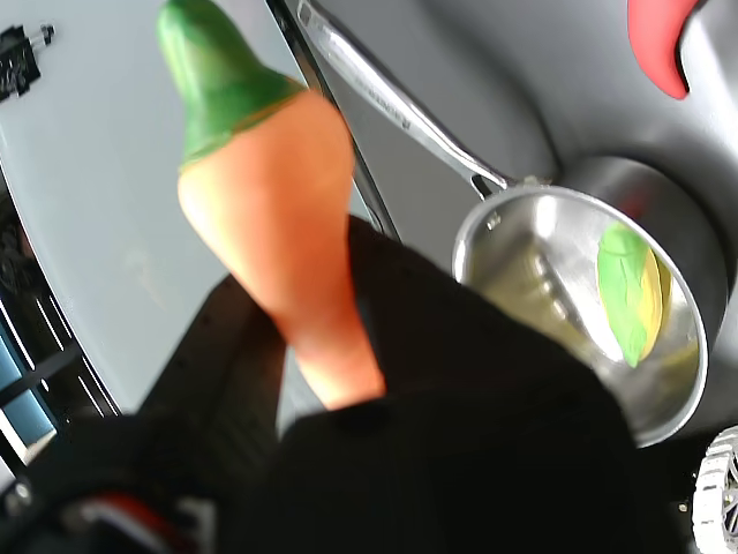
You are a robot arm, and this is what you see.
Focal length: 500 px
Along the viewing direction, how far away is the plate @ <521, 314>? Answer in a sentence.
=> I can't answer that: there isn't a plate in the photo.
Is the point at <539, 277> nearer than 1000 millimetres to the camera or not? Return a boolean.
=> true
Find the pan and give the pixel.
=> <581, 307>
